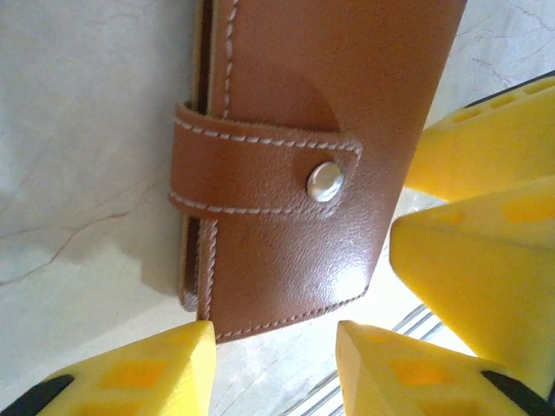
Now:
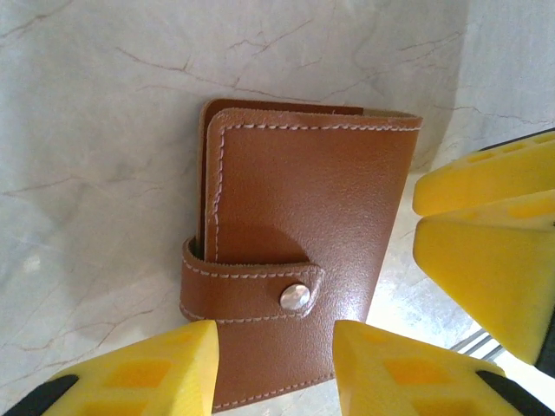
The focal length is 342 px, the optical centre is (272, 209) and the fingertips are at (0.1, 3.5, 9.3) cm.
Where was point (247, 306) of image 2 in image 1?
[265, 189]
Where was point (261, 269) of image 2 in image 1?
[287, 134]
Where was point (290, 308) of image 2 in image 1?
[318, 199]
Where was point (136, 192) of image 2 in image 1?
[98, 17]
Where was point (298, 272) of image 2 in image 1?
[333, 145]
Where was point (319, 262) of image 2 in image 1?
[356, 136]
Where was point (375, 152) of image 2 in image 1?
out of view
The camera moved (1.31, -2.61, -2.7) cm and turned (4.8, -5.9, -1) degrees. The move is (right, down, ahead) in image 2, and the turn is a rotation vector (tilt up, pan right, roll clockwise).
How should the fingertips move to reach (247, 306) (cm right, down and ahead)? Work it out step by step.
Same point in image 1: (265, 189)
Lens distortion: small
Without the rotation = (265, 189) rotated by (-4.8, 5.9, 1) degrees = (300, 218)
Shift in y = 218 - 306 = -88 px
Pixels from centre = 218 - 209 = 9 px
Depth = (focal length · move down - pixels from centre · move ahead) / shift = (342 · (-2.61) - 9 · (-2.7)) / (-88) = (-892.62 - (-24.3)) / (-88) = -868.32 / (-88) = 9.9 cm
Right of the camera = (x - centre x) · depth / focal length = (247 - 272) · 9.9 / 342 = -0.7 cm
Down from the camera = (y - centre y) · depth / focal length = (306 - 209) · 9.9 / 342 = 2.8 cm
From the fingertips = (right, down, depth) - fingertips = (-0.7, 2.8, 9.9) - (0.1, 3.5, 9.3) = (-0.8, -0.7, 0.6) cm
Would the fingertips close on that exact spot? maybe
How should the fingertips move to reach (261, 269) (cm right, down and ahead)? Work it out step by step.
Same point in image 1: (287, 134)
Lens distortion: small
Without the rotation = (287, 134) rotated by (-4.8, 5.9, 1) degrees = (323, 164)
Shift in y = 164 - 269 = -105 px
Pixels from centre = 164 - 209 = -45 px
Depth = (focal length · move down - pixels from centre · move ahead) / shift = (342 · (-2.61) - (-45) · (-2.7)) / (-105) = (-892.62 - 121.5) / (-105) = -1014.12 / (-105) = 9.7 cm
Right of the camera = (x - centre x) · depth / focal length = (261 - 272) · 9.7 / 342 = -0.3 cm
Down from the camera = (y - centre y) · depth / focal length = (269 - 209) · 9.7 / 342 = 1.7 cm
From the fingertips = (right, down, depth) - fingertips = (-0.3, 1.7, 9.7) - (0.1, 3.5, 9.3) = (-0.4, -1.8, 0.4) cm
Would the fingertips close on that exact spot? maybe
